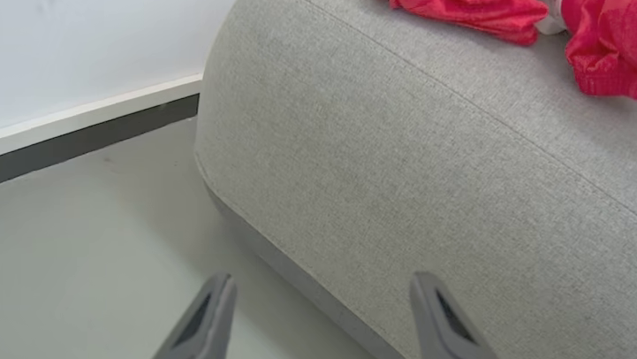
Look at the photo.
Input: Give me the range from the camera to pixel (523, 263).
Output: From where the picture was taken, pixel (523, 263) is about 29.5 cm away.
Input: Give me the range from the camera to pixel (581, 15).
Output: From where the picture was taken, pixel (581, 15) is about 32.1 cm away.
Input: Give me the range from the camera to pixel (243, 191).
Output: From where the picture was taken, pixel (243, 191) is about 44.2 cm away.
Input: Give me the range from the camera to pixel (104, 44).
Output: From where the picture was taken, pixel (104, 44) is about 55.8 cm away.
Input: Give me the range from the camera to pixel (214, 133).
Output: From where the picture was taken, pixel (214, 133) is about 44.3 cm away.
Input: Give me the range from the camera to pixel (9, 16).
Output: From where the picture was taken, pixel (9, 16) is about 45.3 cm away.
